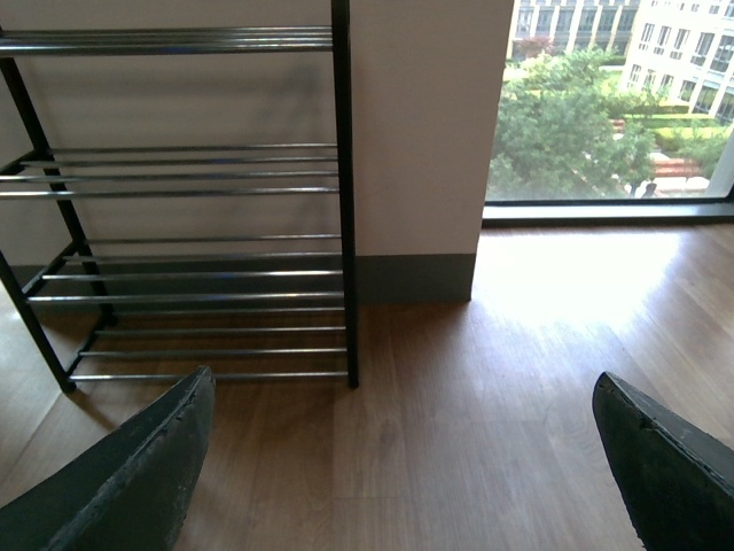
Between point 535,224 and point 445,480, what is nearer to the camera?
point 445,480

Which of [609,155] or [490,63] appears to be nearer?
[490,63]

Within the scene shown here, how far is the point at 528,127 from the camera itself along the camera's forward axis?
4.095 feet

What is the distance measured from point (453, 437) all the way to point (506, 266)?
1.776ft

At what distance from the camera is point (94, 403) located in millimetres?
739

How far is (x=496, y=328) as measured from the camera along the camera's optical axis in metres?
0.905

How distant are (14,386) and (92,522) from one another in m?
0.911

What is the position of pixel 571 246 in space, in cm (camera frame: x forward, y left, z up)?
(121.1, -54.4, 9.2)

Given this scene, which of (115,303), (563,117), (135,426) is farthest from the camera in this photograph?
(563,117)

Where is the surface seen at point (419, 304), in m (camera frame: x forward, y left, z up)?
(0.973, -0.111, -0.051)

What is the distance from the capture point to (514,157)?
1291 millimetres

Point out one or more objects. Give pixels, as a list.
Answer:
- rack (189, 241)

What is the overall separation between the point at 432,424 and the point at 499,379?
0.158m

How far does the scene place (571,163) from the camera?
1.310m

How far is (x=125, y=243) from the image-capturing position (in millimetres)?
846

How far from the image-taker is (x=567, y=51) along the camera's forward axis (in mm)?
1148

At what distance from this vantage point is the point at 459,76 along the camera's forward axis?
2.229 ft

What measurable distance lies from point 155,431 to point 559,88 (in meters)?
1.357
